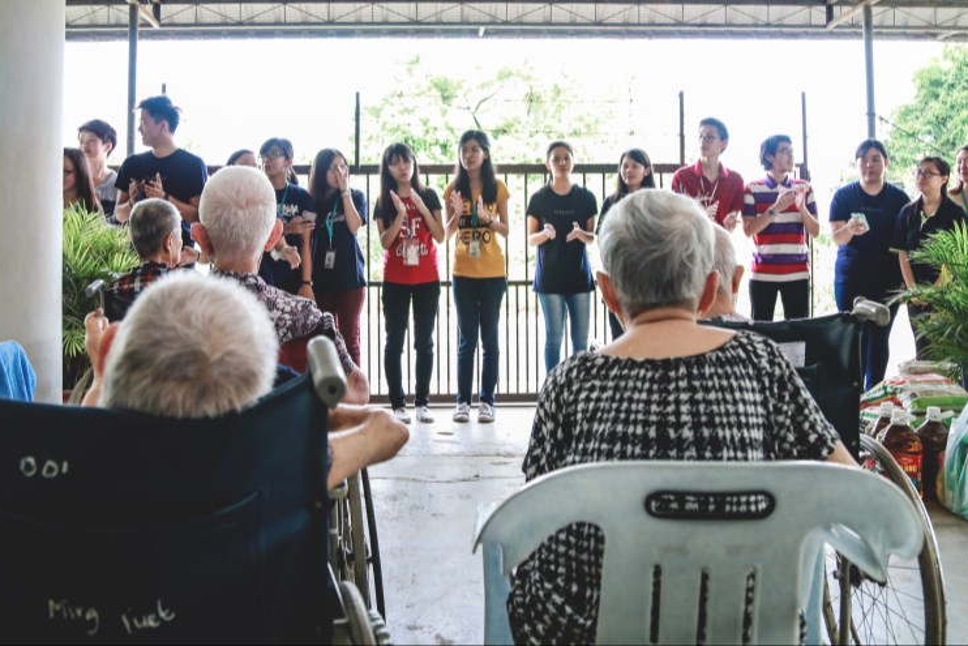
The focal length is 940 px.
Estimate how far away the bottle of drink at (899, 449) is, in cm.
393.9
